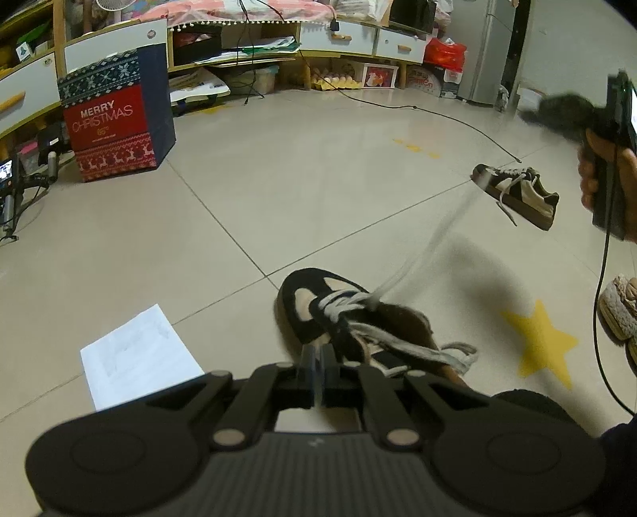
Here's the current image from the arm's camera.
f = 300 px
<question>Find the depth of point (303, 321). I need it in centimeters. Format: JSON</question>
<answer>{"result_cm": 28.5}</answer>
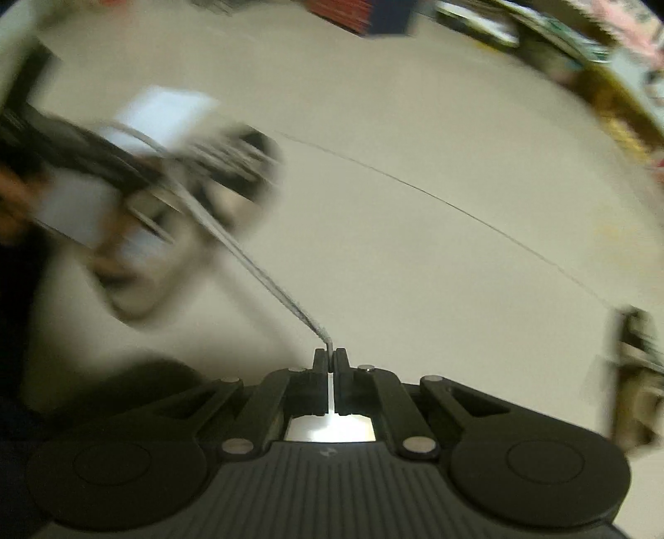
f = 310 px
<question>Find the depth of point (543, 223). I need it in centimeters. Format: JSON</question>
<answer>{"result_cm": 38.0}</answer>
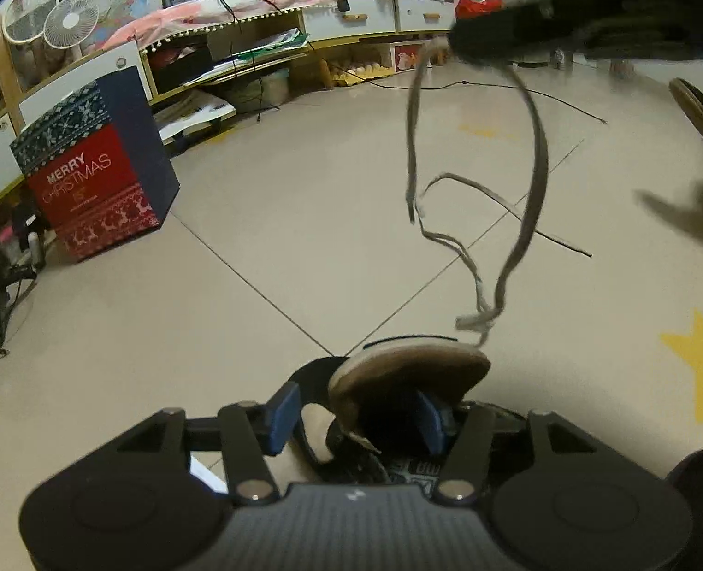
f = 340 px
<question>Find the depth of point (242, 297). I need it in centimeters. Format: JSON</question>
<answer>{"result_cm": 38.0}</answer>
